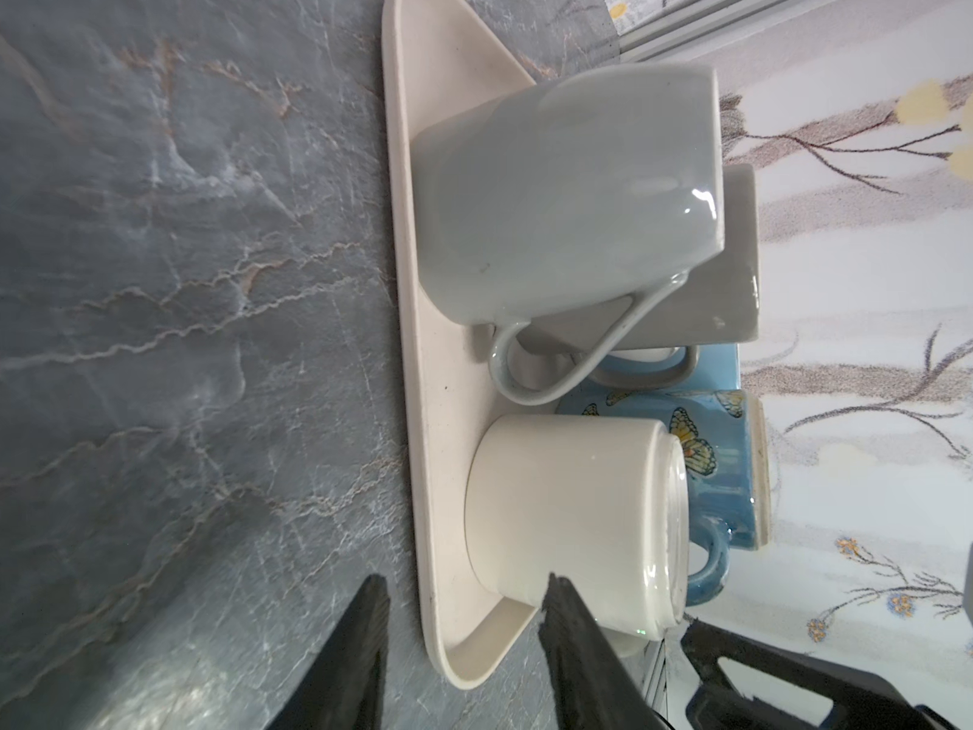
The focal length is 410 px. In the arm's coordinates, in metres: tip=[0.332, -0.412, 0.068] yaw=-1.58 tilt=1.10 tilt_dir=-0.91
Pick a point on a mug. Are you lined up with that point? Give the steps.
Mug: at (578, 500)
Where the gripper would land if lowered vertically: (315, 554)
Gap right in the picture ≈ 0.082 m
Gap up in the picture ≈ 0.007 m
Picture right, in the arm's axes = (cos(yaw), sin(yaw)) = (cos(-1.58), sin(-1.58)) = (-0.009, -1.000)
Picture up, in the arm's axes = (-sin(yaw), cos(yaw)) = (1.000, -0.009)
Move = gap right × picture right + gap up × picture up = 0.082 × (-0.009, -1.000) + 0.007 × (1.000, -0.009) = (0.006, -0.082) m
New position = tip + move = (0.332, -0.412) + (0.006, -0.082) = (0.338, -0.494) m
Length of the move = √(0.006² + (-0.082)²) = 0.082 m
Lined up (within 0.02 m)? 0.082 ≥ 0.02, so no
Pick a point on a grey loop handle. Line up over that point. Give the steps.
Grey loop handle: at (647, 300)
Where the gripper would land if lowered vertically: (315, 554)
Gap right in the picture ≈ 0.065 m
Gap up in the picture ≈ 0.076 m
Picture right, in the arm's axes = (cos(yaw), sin(yaw)) = (cos(-1.58), sin(-1.58)) = (-0.009, -1.000)
Picture up, in the arm's axes = (-sin(yaw), cos(yaw)) = (1.000, -0.009)
Move = gap right × picture right + gap up × picture up = 0.065 × (-0.009, -1.000) + 0.076 × (1.000, -0.009) = (0.075, -0.066) m
New position = tip + move = (0.332, -0.412) + (0.075, -0.066) = (0.407, -0.478) m
Length of the move = √(0.075² + (-0.066)²) = 0.100 m
Lined up to begin with (within 0.02 m)? 0.100 ≥ 0.02, so no
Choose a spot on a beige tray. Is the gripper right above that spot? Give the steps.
Beige tray: at (448, 64)
Where the gripper would land if lowered vertically: (315, 554)
Gap right in the picture ≈ 0.053 m
Gap up in the picture ≈ 0.185 m
Picture right, in the arm's axes = (cos(yaw), sin(yaw)) = (cos(-1.58), sin(-1.58)) = (-0.009, -1.000)
Picture up, in the arm's axes = (-sin(yaw), cos(yaw)) = (1.000, -0.009)
Move = gap right × picture right + gap up × picture up = 0.053 × (-0.009, -1.000) + 0.185 × (1.000, -0.009) = (0.185, -0.055) m
New position = tip + move = (0.332, -0.412) + (0.185, -0.055) = (0.517, -0.467) m
Length of the move = √(0.185² + (-0.055)²) = 0.193 m
Lined up (within 0.02 m)? 0.193 ≥ 0.02, so no
